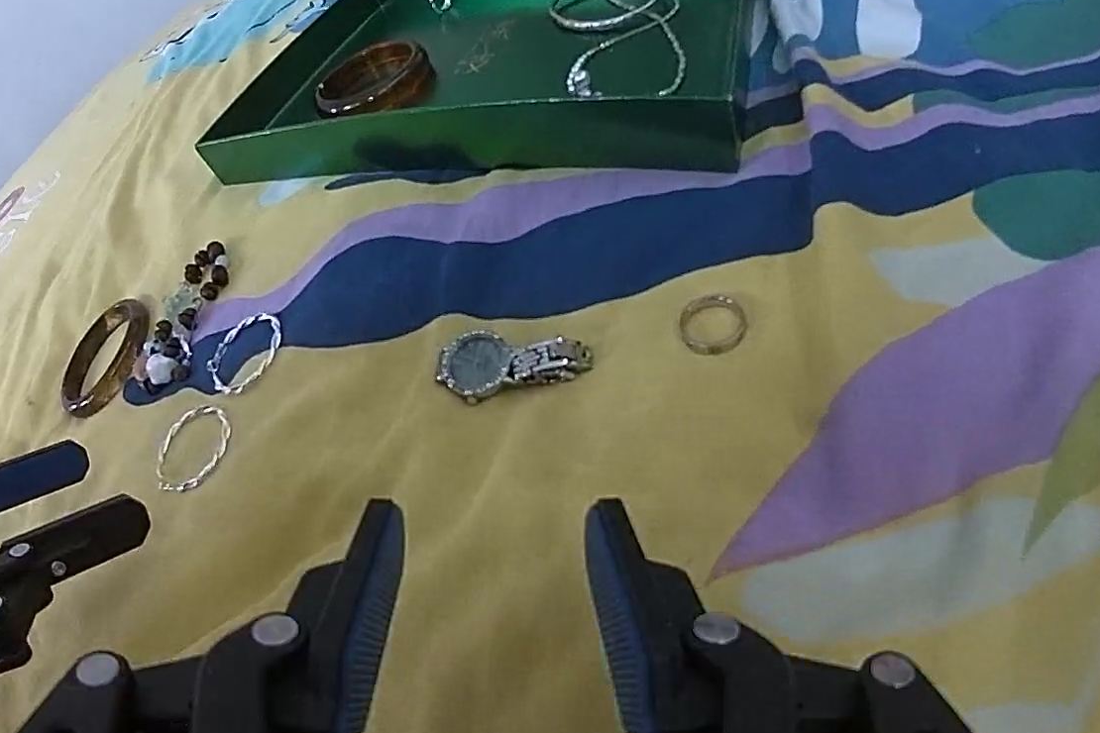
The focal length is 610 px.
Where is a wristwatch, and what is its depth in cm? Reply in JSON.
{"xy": [508, 366], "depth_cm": 19.4}
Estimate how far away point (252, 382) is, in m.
0.230
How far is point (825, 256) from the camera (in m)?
0.166
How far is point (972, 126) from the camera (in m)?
0.162
